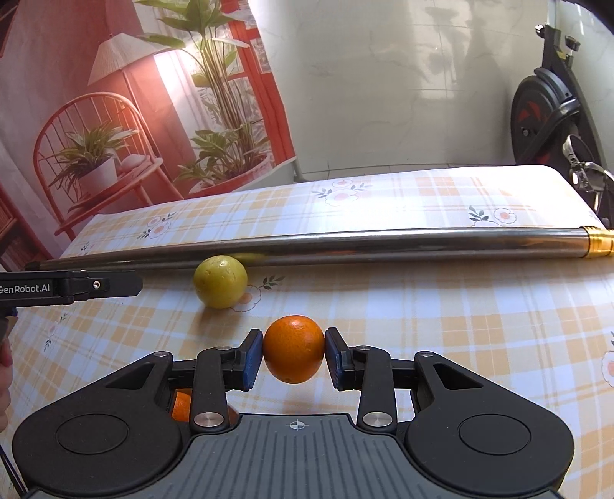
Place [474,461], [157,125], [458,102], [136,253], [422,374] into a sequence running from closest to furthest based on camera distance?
[474,461] → [422,374] → [136,253] → [157,125] → [458,102]

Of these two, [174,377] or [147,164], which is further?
[147,164]

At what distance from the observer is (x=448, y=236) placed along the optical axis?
20.0 cm

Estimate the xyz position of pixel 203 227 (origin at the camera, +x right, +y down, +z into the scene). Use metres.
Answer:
(-0.117, -0.053, 0.355)

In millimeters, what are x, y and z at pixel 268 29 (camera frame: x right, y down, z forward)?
(-103, -971, 865)

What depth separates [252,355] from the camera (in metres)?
0.10

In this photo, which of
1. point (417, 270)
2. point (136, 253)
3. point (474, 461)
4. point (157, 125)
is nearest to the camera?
point (474, 461)

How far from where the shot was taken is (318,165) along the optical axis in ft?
4.31

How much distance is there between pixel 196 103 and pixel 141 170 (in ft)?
0.94

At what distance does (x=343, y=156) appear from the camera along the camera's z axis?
49.53 inches

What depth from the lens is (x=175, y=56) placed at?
662 mm

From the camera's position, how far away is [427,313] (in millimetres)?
190

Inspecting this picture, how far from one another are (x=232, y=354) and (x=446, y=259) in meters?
0.19

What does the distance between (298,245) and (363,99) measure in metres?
1.09

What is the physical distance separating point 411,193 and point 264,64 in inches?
34.13

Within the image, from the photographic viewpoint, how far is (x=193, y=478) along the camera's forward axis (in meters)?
0.04

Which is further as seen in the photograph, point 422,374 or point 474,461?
point 422,374

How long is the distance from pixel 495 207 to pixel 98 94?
0.98 metres

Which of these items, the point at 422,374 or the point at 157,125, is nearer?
the point at 422,374

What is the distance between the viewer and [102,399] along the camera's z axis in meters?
0.06

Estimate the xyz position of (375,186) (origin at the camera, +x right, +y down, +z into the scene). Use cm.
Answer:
(9.6, -9.7, 32.1)

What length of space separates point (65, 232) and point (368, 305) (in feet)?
3.28

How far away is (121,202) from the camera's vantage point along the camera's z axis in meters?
0.82
